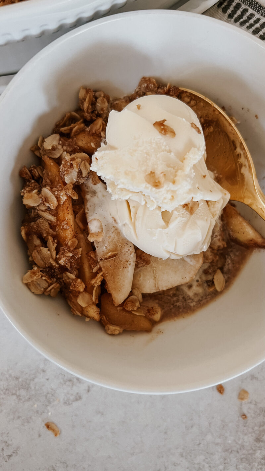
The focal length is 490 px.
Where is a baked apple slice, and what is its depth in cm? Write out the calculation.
Position in the image: (108, 241)
Edge pixels: (91, 172), (125, 297)
Apparent size = √((125 - 91)² + (297 - 172)²) = 130 px
Real size ≈ 5.3 cm
Depth = focal length · real size / apparent size = 490 · 5.3 / 130 = 20.0 cm
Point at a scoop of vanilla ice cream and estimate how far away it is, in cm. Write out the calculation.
Position in the image: (160, 177)
Edge pixels: (138, 99), (182, 256)
Apparent size = √((182 - 138)² + (256 - 99)²) = 163 px
Real size ≈ 6.2 cm
Depth = focal length · real size / apparent size = 490 · 6.2 / 163 = 18.6 cm
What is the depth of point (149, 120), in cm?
18.7
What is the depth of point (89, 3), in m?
0.179
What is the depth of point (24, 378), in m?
0.241
